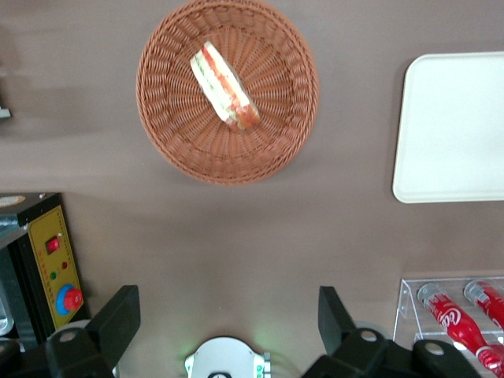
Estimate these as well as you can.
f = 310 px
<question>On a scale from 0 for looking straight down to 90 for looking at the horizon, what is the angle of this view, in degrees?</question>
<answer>Approximately 17 deg.</answer>
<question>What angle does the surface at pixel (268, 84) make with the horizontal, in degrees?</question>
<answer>Approximately 3 deg.</answer>
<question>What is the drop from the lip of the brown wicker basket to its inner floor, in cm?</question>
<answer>Approximately 4.7 centimeters.</answer>
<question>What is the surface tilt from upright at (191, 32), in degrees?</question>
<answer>Approximately 38 deg.</answer>
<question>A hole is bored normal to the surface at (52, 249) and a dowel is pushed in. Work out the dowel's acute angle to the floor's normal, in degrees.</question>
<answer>Approximately 90 deg.</answer>
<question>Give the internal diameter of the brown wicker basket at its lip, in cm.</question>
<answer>Approximately 27.5 centimeters.</answer>
